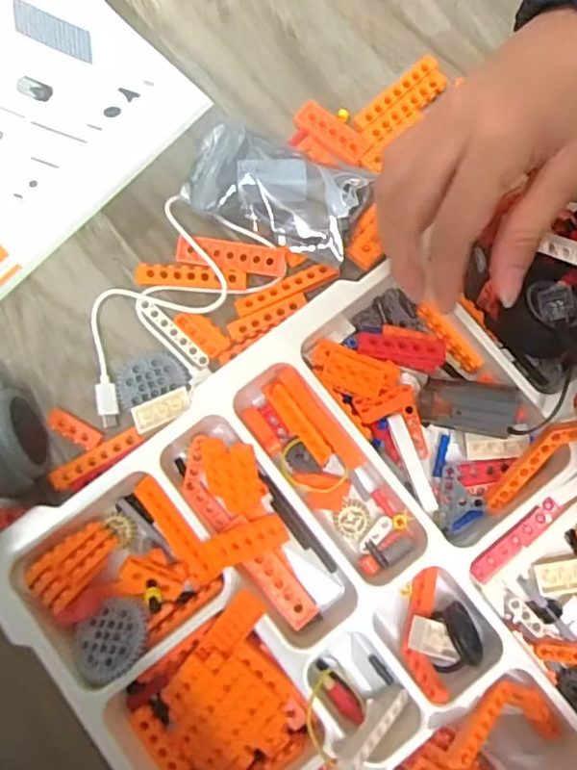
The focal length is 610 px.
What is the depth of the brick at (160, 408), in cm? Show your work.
Edges: (133, 421), (191, 396)
Physical size ≈ 3.5 cm
Size in pixels = sqrt((191 - 133)^2 + (421 - 396)^2) = 63 px
Depth = focal length * physical size / size in pixels = 610 * 3.5 / 63 = 33.9 cm
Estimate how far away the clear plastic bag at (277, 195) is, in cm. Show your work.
Edges: (195, 158), (356, 222)
Physical size ≈ 10.2 cm
Size in pixels = sqrt((356 - 195)^2 + (222 - 158)^2) = 173 px
Depth = focal length * physical size / size in pixels = 610 * 10.2 / 173 = 36.0 cm
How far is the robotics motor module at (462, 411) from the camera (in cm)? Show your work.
Edges: (416, 397), (519, 413)
Physical size ≈ 5.5 cm
Size in pixels = sqrt((519 - 416)^2 + (413 - 397)^2) = 104 px
Depth = focal length * physical size / size in pixels = 610 * 5.5 / 104 = 32.3 cm
